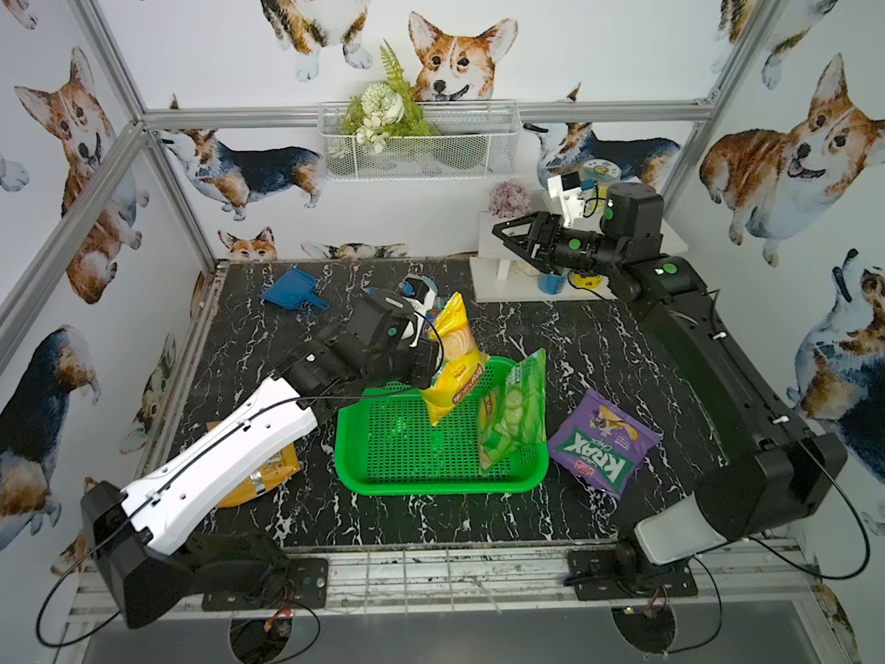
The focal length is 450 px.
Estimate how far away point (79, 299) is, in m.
0.765
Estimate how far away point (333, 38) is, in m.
0.852
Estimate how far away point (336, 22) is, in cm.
82.9
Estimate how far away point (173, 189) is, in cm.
105.6
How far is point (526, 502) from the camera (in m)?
0.835
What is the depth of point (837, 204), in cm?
71.5
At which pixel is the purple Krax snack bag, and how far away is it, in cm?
(603, 444), 87.2 cm
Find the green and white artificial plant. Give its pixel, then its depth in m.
(386, 109), 0.792 m
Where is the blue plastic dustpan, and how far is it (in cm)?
(296, 288), 119.7 cm
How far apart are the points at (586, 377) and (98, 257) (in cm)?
100.5
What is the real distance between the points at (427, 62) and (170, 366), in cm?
89.1
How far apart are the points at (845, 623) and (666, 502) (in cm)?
27.3
